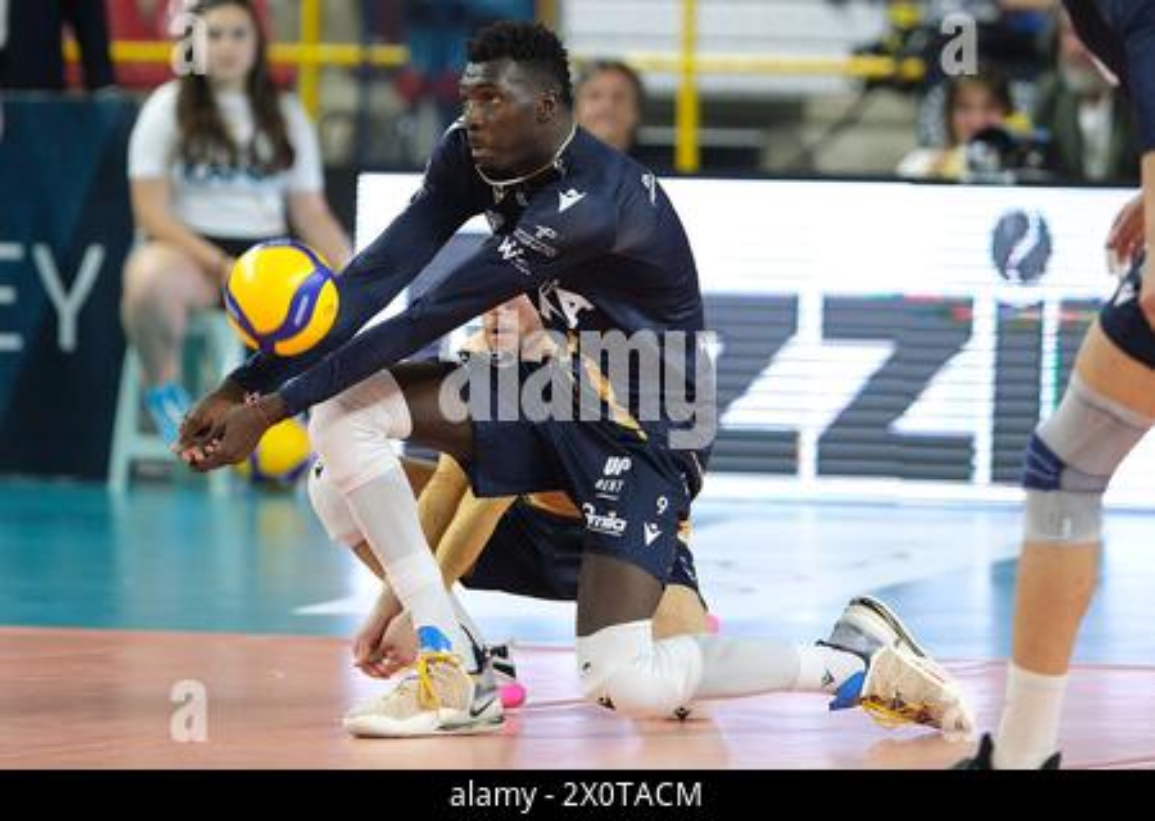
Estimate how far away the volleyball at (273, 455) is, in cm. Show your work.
Endpoints: (302, 423), (252, 482)
Real span ≈ 32.5 cm
Span in pixels = √((302 - 252)² + (482 - 423)²) = 77 px
Focal length ≈ 2690 px
Distance from the camera = focal length · real span / span in pixels = 2690 · 32.5 / 77 = 1135.4 cm
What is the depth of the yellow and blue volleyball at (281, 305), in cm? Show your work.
Endpoints: (285, 239), (285, 357)
Real span ≈ 25.9 cm
Span in pixels = 357 - 239 = 118 px
Distance from the camera = focal length · real span / span in pixels = 2690 · 25.9 / 118 = 590.4 cm
